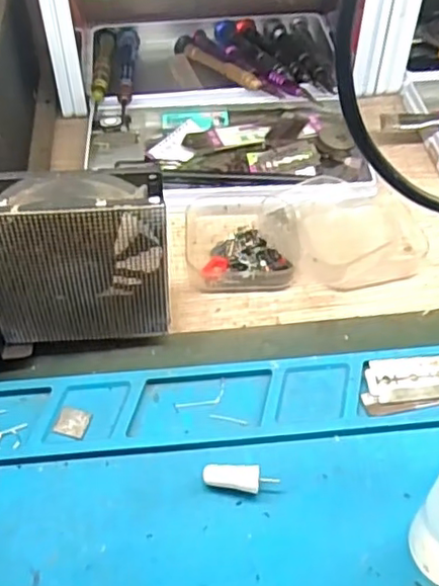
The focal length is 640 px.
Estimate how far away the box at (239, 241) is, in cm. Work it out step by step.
Edge pixels: (186, 263), (291, 264)
Physical size ≈ 5.8 cm
Size in the image = √((291 − 186)² + (264 − 263)²) = 105 px
Depth = focal length × physical size ÷ size in the image = 640 × 5.8 ÷ 105 = 35.4 cm
